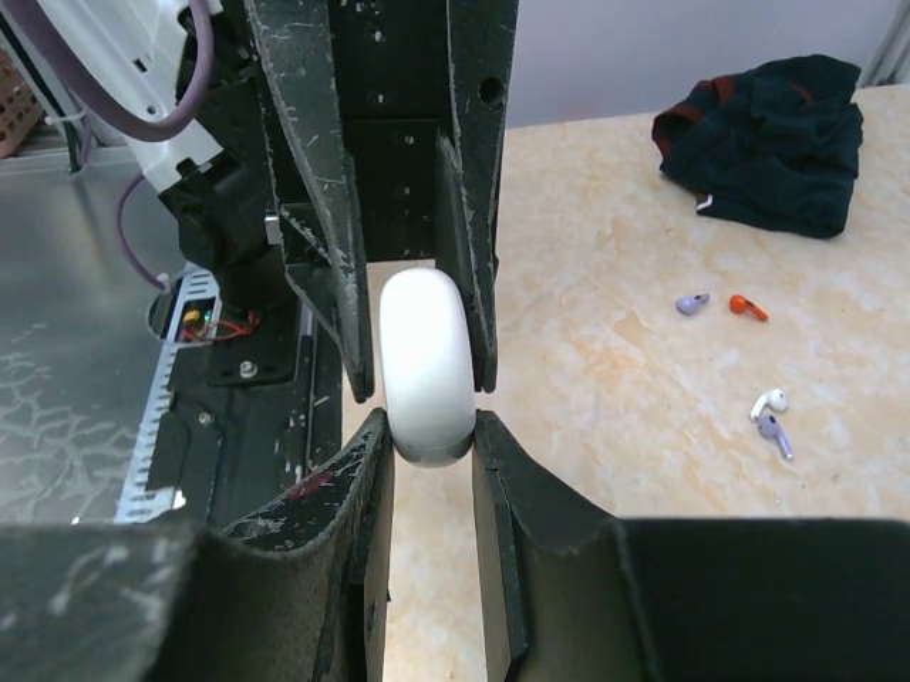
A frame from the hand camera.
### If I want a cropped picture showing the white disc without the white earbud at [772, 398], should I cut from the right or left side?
right

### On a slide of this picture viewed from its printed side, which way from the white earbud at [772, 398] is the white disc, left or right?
left

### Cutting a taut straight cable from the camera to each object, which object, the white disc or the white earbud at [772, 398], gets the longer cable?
the white earbud

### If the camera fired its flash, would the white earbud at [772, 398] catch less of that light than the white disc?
yes

